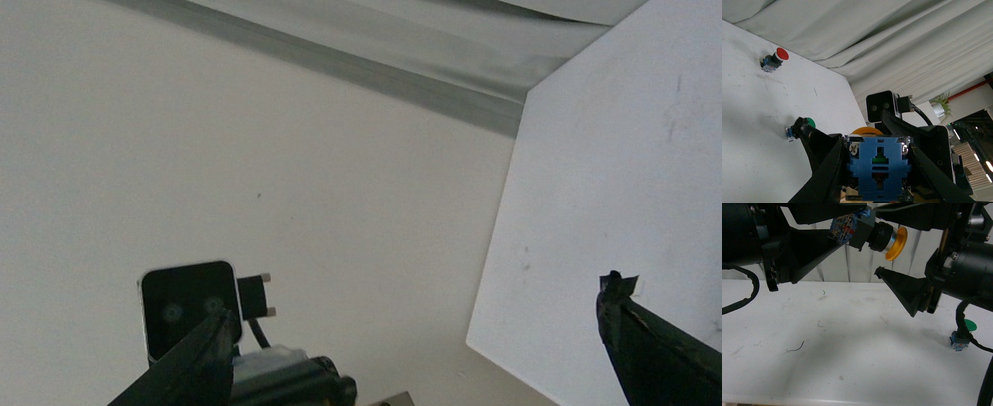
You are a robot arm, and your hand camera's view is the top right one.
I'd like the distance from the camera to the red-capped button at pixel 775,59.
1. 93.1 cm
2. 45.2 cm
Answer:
2
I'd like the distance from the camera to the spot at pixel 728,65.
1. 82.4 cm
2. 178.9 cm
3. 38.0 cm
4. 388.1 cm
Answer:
3
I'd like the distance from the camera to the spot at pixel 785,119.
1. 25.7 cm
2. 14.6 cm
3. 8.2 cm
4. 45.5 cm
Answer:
4
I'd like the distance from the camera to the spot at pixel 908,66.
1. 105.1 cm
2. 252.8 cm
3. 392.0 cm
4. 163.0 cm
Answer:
1
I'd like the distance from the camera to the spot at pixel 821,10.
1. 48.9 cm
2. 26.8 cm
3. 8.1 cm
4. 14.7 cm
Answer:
1
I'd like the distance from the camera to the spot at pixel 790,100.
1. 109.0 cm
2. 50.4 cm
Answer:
2
